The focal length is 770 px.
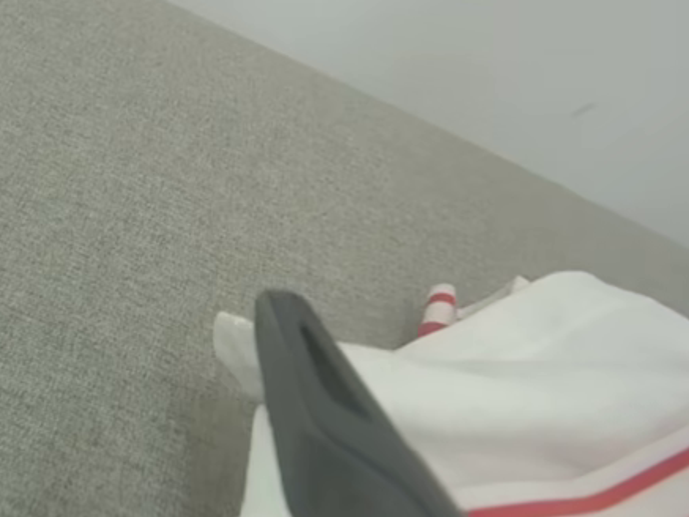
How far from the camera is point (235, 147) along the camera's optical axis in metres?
0.302

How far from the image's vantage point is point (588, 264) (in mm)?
392

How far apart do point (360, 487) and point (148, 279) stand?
15.7 centimetres

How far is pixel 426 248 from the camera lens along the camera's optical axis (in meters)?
0.318

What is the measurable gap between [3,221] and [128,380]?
6.2cm

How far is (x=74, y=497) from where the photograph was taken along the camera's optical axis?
0.550 ft

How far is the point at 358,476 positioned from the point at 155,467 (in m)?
0.118

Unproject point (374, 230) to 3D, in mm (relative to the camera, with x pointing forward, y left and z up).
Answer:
(310, -10, 10)

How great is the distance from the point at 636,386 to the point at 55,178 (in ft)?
0.548

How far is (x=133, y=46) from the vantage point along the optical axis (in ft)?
1.064

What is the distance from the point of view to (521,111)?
62.4cm

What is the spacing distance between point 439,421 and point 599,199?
1.707 ft

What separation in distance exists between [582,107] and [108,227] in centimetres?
46.7

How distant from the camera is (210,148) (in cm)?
29.3

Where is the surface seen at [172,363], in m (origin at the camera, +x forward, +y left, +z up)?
(0.208, 0.046, -0.029)

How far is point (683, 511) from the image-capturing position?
19.6cm

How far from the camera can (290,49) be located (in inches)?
23.03

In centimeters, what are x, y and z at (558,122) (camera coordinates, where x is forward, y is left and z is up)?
(63.0, -14.5, 9.7)
